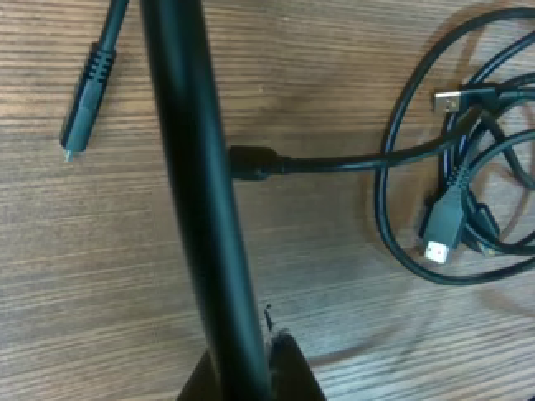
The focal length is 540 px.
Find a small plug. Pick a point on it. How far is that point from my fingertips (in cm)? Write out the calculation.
Where the fingertips would meet: at (253, 359), depth ≈ 9.5 cm
Small plug: at (80, 119), depth ≈ 20.1 cm
Ahead = object depth - fingertip depth = 20.1 - 9.5 = 10.6 cm
Right of the fingertips ≈ -6.6 cm
Down from the fingertips ≈ -5.3 cm
Total distance = √(ahead² + right² + down²) = √(10.6² + (-6.6)² + (-5.3)²) = 13.6 cm
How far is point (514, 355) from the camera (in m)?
0.36
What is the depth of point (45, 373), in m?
0.22
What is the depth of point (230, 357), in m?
0.06
